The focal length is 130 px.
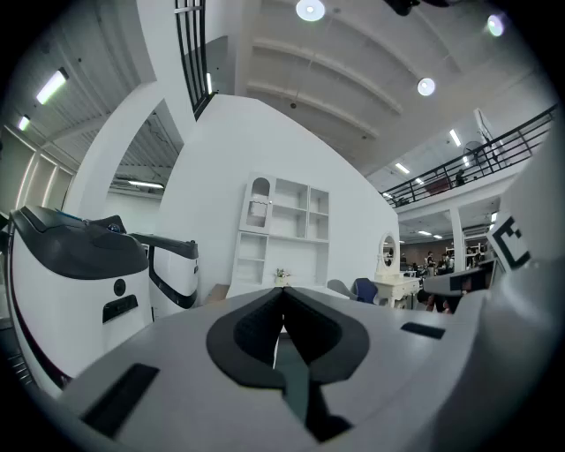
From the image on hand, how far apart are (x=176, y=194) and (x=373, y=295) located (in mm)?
3067

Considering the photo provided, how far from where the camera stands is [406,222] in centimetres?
420.0

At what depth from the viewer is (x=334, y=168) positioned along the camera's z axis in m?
2.041

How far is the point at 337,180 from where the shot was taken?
2006mm

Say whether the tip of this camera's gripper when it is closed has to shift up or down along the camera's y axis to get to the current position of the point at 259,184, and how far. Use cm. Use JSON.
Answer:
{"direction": "up", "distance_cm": 48.1}

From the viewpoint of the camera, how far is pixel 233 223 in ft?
4.753

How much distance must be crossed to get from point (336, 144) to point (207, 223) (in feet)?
18.041

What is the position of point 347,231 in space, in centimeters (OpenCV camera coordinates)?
(97.5, 10.2, 188.2)

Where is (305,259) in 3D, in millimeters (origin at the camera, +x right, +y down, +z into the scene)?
(297, 430, 1631)

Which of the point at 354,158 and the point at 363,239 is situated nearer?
the point at 363,239

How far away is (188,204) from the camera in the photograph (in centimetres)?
133.7

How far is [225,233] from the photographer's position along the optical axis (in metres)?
1.406

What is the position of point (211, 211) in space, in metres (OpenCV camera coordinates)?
(-0.797, -0.152, 1.400)

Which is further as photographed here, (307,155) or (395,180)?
(395,180)

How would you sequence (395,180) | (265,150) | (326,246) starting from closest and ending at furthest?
(326,246) → (265,150) → (395,180)

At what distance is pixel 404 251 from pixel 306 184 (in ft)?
18.759

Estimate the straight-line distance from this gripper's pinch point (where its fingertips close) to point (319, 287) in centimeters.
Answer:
146.4

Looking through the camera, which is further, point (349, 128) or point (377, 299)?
point (349, 128)

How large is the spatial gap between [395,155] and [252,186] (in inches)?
267.55

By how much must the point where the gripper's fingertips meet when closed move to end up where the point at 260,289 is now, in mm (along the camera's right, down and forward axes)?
(-194, 508, 983)

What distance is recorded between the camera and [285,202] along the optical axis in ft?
5.477

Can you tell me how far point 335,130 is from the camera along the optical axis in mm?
4385

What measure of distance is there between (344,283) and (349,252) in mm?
456

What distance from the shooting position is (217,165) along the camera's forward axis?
4.930ft

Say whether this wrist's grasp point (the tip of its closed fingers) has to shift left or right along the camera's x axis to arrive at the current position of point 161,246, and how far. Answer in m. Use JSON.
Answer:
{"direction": "left", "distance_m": 0.818}

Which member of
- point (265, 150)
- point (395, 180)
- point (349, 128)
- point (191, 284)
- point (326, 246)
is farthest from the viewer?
point (395, 180)

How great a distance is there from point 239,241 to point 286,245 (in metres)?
0.594
